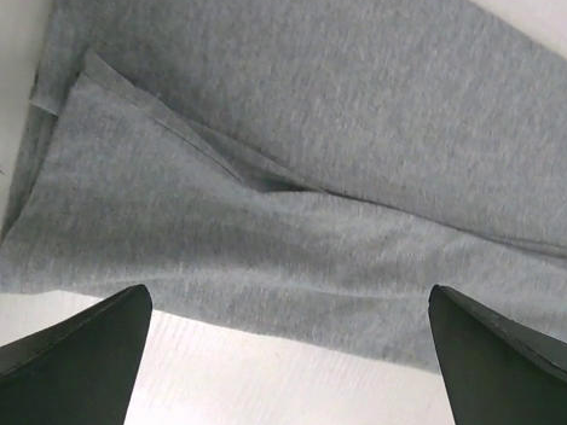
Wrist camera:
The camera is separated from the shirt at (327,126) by 9.4 inches.
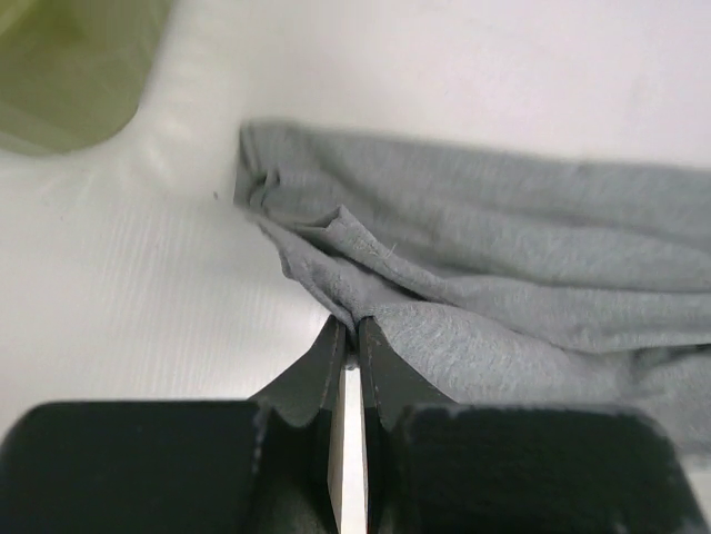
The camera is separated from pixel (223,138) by 11.4 inches.
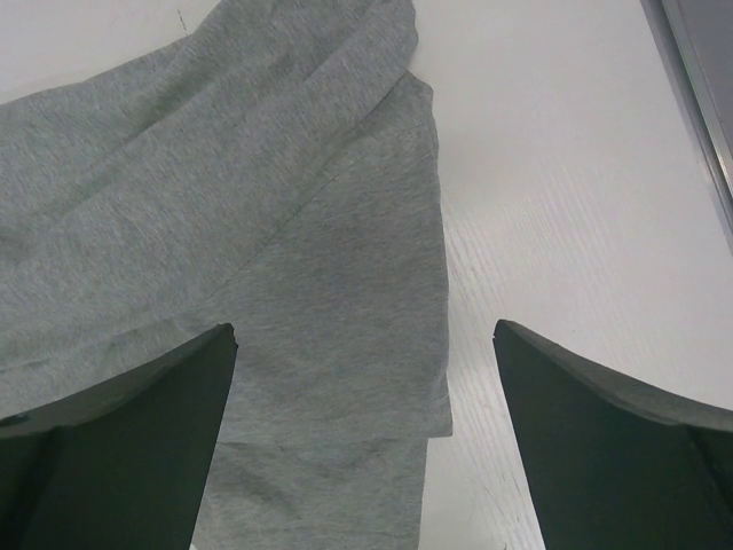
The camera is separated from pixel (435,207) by 11.4 inches.
